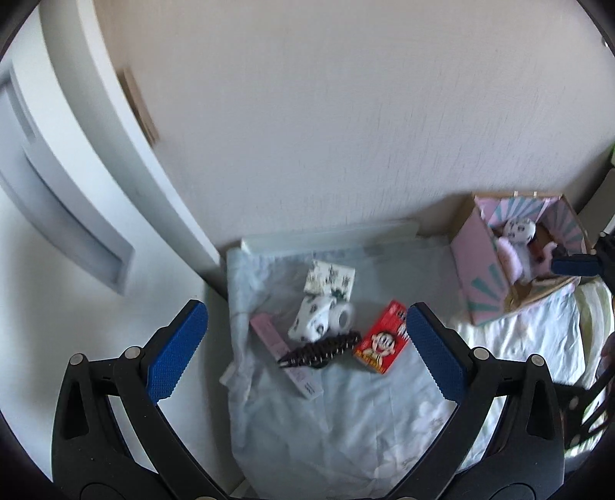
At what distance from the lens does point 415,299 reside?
0.331m

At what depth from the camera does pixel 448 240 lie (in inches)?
14.18

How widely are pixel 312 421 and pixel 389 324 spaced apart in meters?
0.168

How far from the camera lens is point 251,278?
34.3 cm

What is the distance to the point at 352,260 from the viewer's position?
36.7 cm

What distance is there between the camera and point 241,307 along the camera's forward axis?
31.4 centimetres

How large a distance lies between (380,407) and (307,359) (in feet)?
0.409

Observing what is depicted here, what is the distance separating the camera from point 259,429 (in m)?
0.248

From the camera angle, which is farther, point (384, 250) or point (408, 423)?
point (384, 250)

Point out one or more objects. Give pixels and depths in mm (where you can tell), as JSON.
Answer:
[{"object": "pale floral cloth", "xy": [327, 423], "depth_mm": 250}, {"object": "pink tube", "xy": [283, 352], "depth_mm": 303}, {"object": "panda-print roll", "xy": [319, 319], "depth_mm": 304}, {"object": "patterned card", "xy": [329, 279]}]

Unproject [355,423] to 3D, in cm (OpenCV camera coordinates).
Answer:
(6.5, 23.4, 24.6)

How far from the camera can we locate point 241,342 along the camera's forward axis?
0.968ft

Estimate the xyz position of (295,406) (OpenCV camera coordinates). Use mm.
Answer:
(-14, 214, 266)

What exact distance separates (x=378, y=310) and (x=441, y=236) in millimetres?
171

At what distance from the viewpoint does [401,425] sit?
0.772 ft

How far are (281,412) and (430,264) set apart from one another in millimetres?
326

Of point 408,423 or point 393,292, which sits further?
point 393,292
